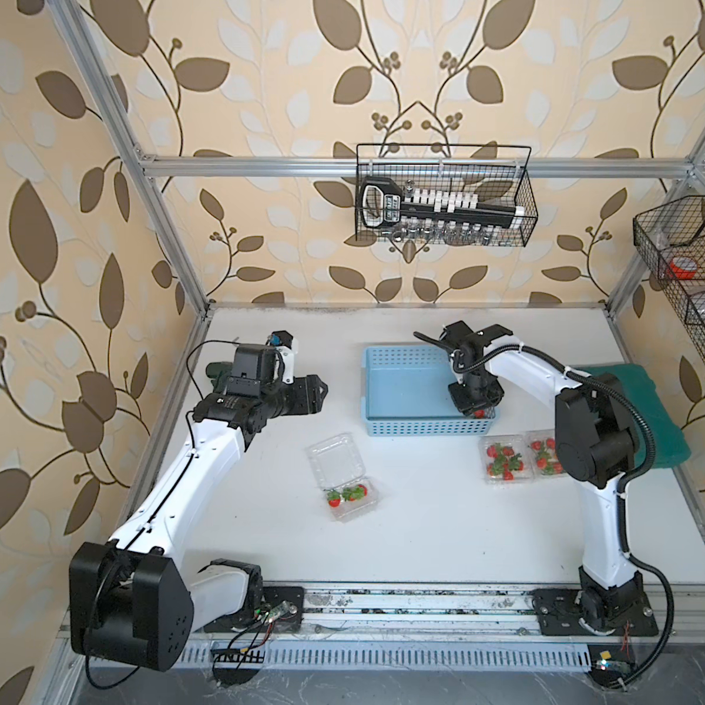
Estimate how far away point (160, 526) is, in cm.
43.7
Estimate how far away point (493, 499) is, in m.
0.899
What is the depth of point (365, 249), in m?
1.143
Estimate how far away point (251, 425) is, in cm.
58.5
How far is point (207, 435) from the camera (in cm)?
53.9
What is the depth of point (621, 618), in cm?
69.3
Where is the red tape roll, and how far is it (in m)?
(681, 268), 0.829 m
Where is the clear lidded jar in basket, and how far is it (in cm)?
(701, 308), 73.6 cm
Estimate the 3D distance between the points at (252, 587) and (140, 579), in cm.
31.7
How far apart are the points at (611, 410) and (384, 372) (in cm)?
59.0
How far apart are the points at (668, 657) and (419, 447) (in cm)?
53.8
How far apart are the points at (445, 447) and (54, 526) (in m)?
0.729
